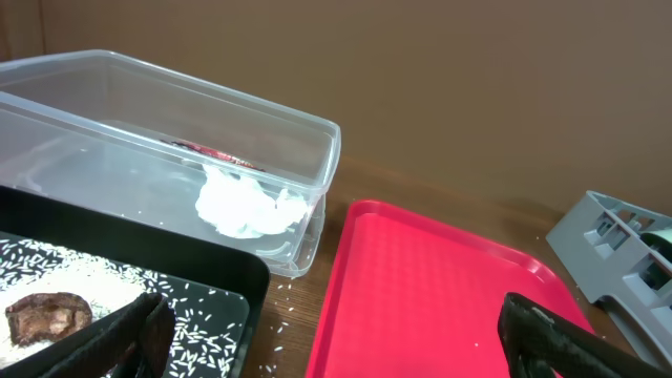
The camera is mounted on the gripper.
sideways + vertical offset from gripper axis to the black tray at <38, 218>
Move the gripper 9.5in to the left and 2.7in down.
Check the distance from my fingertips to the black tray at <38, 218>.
I estimate 11.8in.
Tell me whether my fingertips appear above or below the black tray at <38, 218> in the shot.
In the shot, the fingertips are below the black tray at <38, 218>.
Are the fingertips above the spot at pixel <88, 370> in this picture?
Yes.
